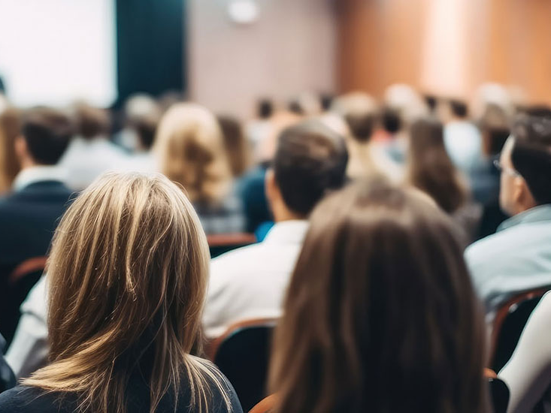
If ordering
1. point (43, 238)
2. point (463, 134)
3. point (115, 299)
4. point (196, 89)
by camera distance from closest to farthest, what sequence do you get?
1. point (115, 299)
2. point (43, 238)
3. point (463, 134)
4. point (196, 89)

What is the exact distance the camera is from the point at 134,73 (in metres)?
10.8

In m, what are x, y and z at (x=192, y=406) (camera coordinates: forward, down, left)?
(1.22, 0.26, 0.11)

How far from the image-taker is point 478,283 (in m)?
2.61

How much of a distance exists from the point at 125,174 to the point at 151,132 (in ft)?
14.1

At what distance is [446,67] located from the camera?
10164 millimetres

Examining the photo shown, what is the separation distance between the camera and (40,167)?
3.86 meters

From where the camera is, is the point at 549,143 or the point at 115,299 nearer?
the point at 115,299

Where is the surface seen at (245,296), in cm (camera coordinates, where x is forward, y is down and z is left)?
(236, 22, 7)

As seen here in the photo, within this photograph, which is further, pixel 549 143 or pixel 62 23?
pixel 62 23

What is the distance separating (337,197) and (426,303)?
0.14 m

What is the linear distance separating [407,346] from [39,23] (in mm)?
9788

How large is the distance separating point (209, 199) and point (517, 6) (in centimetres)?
574

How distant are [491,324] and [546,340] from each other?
1.97ft

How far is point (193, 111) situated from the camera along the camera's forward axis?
4246 millimetres

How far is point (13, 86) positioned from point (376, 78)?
4237mm

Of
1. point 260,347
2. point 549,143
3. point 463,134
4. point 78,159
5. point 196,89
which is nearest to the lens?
point 260,347

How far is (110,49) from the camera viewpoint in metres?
10.7

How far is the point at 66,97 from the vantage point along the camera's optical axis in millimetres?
10330

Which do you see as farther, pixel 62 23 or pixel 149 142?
pixel 62 23

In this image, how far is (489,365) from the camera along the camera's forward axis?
91.4 inches

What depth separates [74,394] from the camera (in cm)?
118

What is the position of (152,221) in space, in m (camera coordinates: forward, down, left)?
(1.21, 0.02, 0.16)
